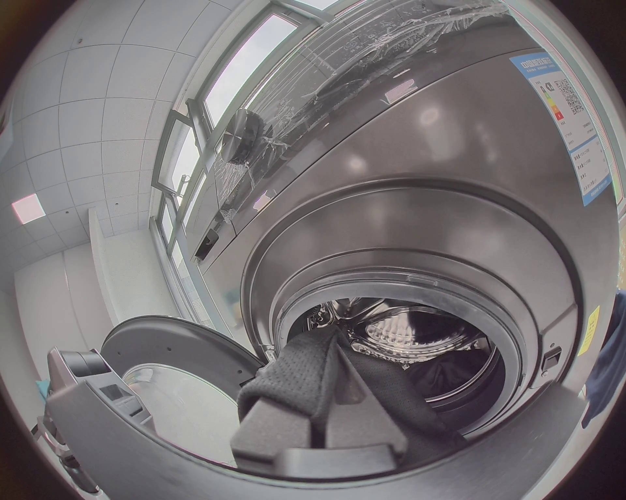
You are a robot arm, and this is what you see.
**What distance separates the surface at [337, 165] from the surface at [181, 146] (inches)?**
Looks like 103 inches.

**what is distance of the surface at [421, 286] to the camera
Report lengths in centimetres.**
Close to 11 centimetres.

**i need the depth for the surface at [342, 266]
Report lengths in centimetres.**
Maybe 15 centimetres.

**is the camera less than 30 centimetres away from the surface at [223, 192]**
Yes

